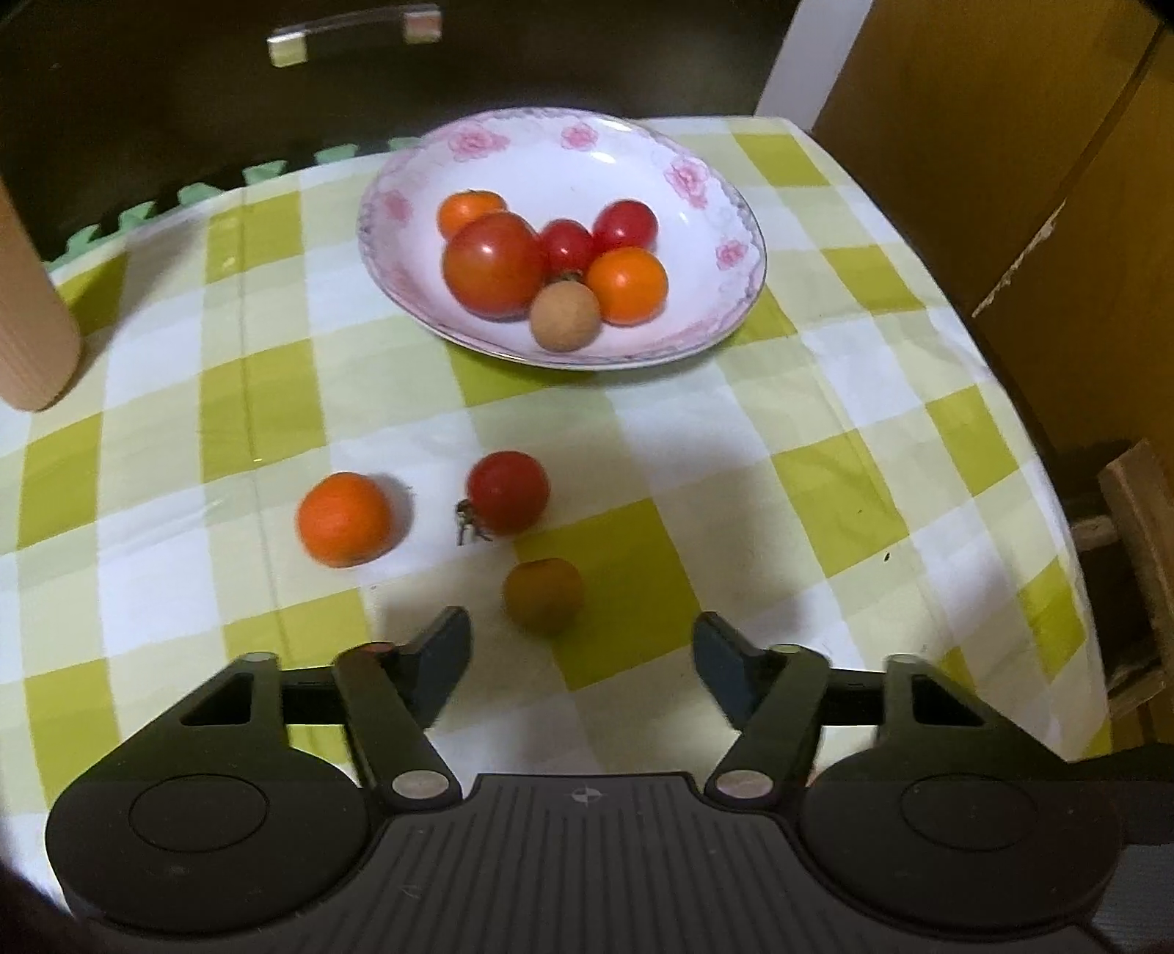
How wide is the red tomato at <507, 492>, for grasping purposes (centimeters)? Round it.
3 cm

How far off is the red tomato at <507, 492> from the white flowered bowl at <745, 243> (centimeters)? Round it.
The distance is about 16 cm.

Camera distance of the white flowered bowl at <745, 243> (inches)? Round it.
Depth: 9 in.

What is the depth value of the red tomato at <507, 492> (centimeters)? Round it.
Its depth is about 18 cm.

